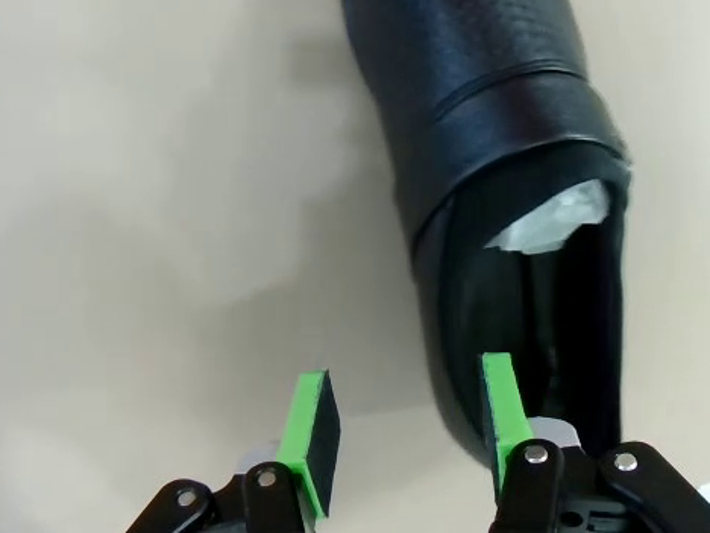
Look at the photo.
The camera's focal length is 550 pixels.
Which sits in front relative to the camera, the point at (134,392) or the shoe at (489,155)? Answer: Pretty sure it's the shoe at (489,155).
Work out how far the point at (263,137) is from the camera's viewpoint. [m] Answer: I'd estimate 0.217 meters.
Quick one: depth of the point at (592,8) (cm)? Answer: 21.1 centimeters or so.
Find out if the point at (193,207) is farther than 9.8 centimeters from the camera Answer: yes
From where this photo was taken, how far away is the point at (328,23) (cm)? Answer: About 20.6 centimeters from the camera.
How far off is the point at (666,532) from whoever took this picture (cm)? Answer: Approximately 7.6 centimeters.
